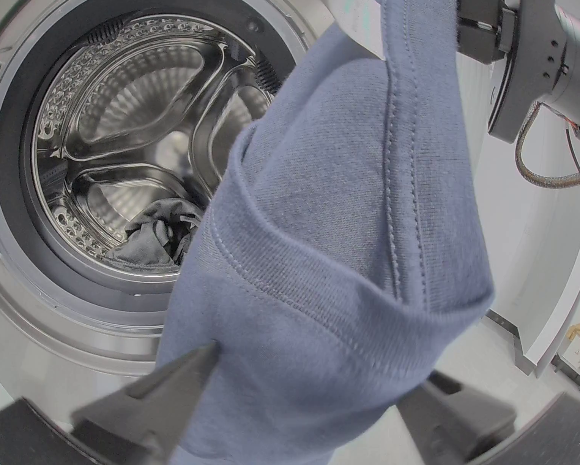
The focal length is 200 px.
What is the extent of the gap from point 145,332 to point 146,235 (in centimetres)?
13.3

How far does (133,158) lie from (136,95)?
12.7 cm

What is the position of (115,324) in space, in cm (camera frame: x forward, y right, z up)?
(13.5, -16.5, -8.5)

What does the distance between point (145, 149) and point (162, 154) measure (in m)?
0.04

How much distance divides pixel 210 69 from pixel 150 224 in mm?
337

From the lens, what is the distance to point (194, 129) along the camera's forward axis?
0.34 m

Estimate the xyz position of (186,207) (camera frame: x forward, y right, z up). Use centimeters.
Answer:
(24.8, -14.0, 3.6)

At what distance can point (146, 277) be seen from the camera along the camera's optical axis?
0.652 feet

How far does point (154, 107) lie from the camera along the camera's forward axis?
296 mm

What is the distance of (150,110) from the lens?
0.29 m

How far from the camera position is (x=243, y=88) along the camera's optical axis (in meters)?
0.37

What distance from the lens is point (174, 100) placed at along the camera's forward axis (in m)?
0.31

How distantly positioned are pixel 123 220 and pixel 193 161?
0.21m

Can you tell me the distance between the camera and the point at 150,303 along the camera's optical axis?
0.556 ft

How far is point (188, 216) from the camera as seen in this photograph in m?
0.25

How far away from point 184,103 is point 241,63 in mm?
148

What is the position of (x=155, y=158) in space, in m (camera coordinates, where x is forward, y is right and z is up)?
(0.333, -0.267, 0.150)

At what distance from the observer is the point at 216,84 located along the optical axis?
33.4 centimetres
